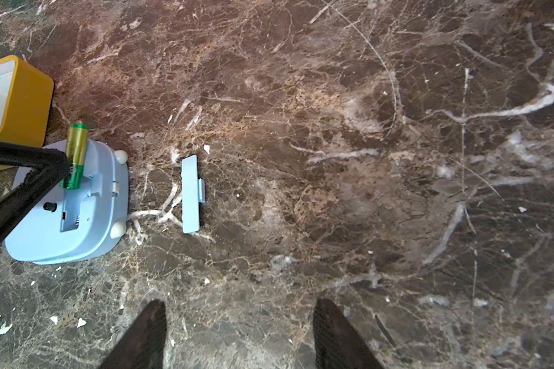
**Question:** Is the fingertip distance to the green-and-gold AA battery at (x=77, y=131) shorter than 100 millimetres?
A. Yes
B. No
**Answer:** B. No

